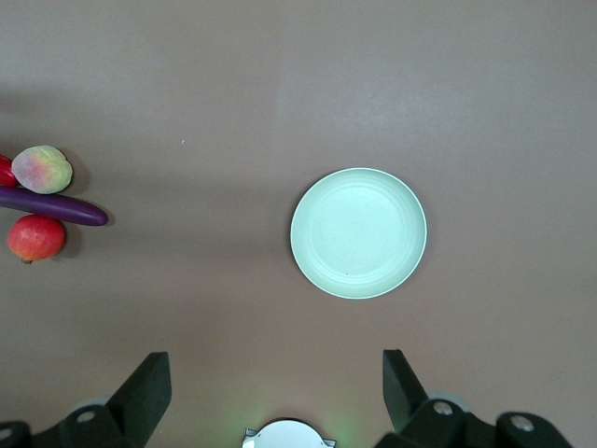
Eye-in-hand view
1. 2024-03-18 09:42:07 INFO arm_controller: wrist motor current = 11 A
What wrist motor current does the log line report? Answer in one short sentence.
The log line reports a wrist motor current of 11 A.
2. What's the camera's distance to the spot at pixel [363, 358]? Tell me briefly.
Around 0.680 m.
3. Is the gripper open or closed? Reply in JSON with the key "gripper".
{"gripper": "open"}
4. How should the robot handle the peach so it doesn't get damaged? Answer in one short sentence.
Grip it gently around its sides with light force, since peaches bruise easily.
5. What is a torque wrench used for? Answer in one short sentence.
It is used to tighten bolts or nuts to a specific torque.
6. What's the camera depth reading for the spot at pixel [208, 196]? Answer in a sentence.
That's 0.624 m.
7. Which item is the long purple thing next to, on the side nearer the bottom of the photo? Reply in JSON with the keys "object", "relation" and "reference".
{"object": "long purple thing", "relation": "next to", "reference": "pomegranate"}
